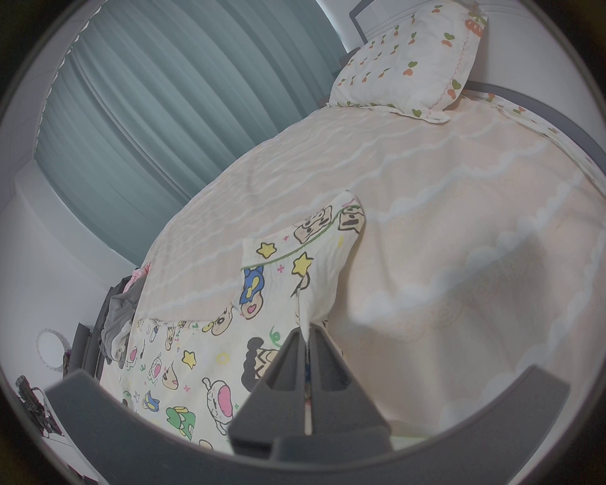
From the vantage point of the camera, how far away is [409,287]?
3.69 inches

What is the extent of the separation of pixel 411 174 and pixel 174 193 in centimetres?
171.4

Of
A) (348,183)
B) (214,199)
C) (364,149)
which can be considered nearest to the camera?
(348,183)

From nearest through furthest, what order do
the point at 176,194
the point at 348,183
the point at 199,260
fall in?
the point at 348,183
the point at 199,260
the point at 176,194

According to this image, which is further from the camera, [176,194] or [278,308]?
[176,194]

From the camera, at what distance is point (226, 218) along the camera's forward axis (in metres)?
0.351

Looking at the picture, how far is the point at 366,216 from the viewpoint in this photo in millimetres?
148

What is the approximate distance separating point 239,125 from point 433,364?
55.35 inches

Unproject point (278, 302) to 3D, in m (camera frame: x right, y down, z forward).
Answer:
(-0.019, 0.048, 0.127)

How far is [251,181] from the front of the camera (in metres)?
0.435

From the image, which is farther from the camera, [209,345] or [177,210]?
[177,210]

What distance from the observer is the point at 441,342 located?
2.58 inches

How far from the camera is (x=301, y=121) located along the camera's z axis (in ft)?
2.314

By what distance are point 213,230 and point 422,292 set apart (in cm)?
38.9

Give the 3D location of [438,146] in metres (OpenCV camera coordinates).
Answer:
(0.178, -0.125, 0.155)

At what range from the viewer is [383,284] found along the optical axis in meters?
0.104

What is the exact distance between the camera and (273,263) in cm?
16.4

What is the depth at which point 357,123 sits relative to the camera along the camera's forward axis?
12.83 inches

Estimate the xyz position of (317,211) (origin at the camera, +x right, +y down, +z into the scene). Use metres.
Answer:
(0.019, -0.038, 0.195)

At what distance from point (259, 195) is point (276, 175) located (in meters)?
0.067

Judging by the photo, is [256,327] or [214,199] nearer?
[256,327]

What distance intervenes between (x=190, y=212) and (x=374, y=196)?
0.876 meters

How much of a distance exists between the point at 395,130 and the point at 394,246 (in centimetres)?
24.6
